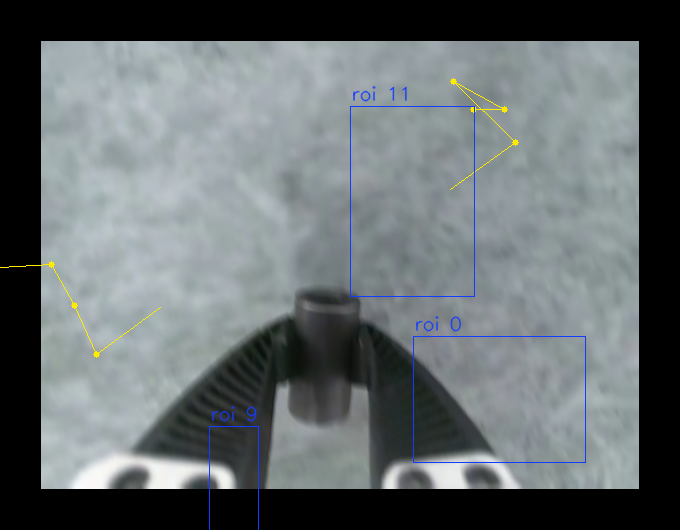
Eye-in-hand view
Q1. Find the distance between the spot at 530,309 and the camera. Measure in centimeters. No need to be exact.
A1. About 15cm

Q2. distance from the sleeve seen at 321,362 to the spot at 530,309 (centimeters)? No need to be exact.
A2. About 8cm

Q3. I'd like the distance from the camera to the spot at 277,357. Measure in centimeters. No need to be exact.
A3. About 11cm

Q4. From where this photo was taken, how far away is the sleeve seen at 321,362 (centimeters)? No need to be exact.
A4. About 12cm

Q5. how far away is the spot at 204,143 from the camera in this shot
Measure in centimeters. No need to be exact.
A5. About 15cm

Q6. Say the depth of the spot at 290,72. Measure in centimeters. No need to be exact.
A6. About 15cm

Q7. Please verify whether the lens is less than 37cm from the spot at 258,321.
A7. Yes

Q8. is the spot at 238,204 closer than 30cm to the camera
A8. Yes

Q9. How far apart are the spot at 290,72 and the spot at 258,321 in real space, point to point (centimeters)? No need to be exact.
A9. About 9cm

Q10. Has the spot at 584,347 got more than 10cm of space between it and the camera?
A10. Yes

